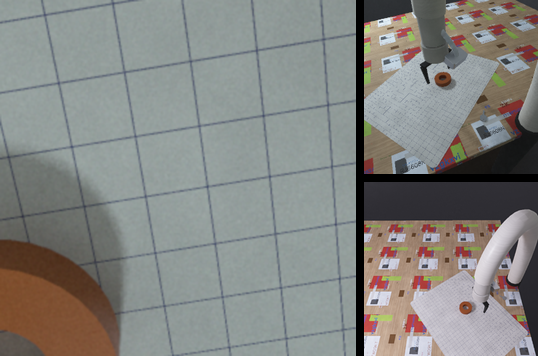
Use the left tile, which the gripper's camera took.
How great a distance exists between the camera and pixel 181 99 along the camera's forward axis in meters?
0.179

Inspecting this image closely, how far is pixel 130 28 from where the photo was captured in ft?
0.567

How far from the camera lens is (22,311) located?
0.571ft

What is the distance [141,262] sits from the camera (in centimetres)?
19.3

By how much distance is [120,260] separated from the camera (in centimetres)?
19.2
